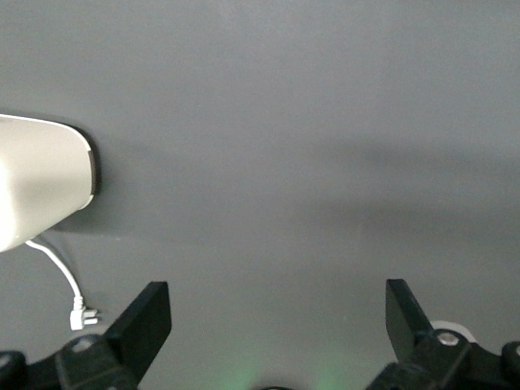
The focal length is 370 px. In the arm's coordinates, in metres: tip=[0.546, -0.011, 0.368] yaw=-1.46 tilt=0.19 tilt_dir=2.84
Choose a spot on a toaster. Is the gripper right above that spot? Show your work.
Toaster: at (36, 181)
Going straight down, the gripper lands at: (315, 138)
Error right in the image ≈ -0.321 m
Error up in the image ≈ -0.022 m
Image right, in the arm's axes = (cos(yaw), sin(yaw)) = (cos(-1.46), sin(-1.46)) = (0.111, -0.994)
Image up, in the arm's axes = (-sin(yaw), cos(yaw)) = (0.994, 0.111)
Move = error right × image right + error up × image up = -0.321 × (0.111, -0.994) + (-0.022) × (0.994, 0.111) = (-0.057, 0.317) m
New position = tip + move = (0.546, -0.011) + (-0.057, 0.317) = (0.489, 0.306) m
Distance to move = √((-0.057)² + 0.317²) = 0.322 m
Lined up (within 0.02 m)? 0.322 ≥ 0.02, so no
